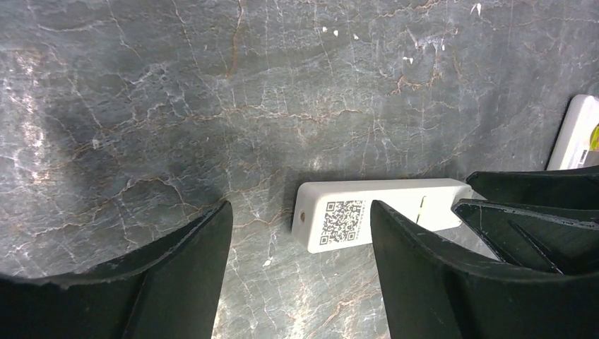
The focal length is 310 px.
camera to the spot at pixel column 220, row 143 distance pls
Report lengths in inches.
About 5.6 inches
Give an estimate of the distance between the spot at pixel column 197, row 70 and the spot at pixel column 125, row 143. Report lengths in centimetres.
About 4.2 centimetres
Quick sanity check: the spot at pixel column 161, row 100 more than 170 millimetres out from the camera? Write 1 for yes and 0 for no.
0
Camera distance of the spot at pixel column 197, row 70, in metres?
About 0.128 metres
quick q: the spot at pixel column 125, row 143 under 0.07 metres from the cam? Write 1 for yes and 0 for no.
0
